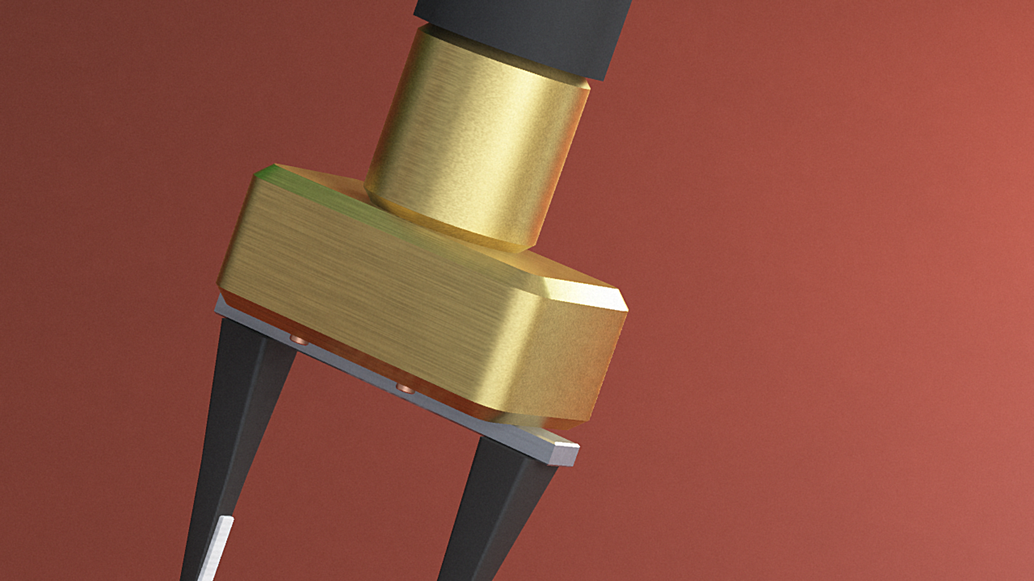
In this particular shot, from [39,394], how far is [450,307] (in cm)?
65.5

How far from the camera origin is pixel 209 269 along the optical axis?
160.6 centimetres

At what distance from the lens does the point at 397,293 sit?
902 millimetres

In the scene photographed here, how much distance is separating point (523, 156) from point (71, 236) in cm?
72.9

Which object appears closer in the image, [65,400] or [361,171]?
[65,400]

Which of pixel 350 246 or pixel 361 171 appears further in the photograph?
pixel 361 171

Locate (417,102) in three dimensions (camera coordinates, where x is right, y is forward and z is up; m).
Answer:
(-0.024, 0.908, 0.046)

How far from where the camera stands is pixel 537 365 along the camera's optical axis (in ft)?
2.934

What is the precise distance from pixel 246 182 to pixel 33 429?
0.200 meters

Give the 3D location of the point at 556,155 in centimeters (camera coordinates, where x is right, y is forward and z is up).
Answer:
(1.0, 91.4, 3.3)

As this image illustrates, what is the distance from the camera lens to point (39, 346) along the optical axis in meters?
1.547

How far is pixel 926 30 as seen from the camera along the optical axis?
1.846 meters

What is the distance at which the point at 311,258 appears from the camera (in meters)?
0.916

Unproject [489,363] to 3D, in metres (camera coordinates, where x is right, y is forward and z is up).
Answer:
(-0.007, 0.887, -0.017)

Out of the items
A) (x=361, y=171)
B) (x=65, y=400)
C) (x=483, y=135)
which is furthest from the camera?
(x=361, y=171)

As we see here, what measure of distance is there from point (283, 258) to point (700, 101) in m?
0.862

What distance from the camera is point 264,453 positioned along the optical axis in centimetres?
151.6

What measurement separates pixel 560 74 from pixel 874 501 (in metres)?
0.674

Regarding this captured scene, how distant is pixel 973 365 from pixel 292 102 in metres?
0.334

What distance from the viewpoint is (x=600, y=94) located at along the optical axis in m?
1.757

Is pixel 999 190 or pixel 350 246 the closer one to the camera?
pixel 350 246

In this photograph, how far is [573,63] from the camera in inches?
35.57

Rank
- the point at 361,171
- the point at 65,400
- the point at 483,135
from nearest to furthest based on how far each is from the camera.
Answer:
the point at 483,135, the point at 65,400, the point at 361,171
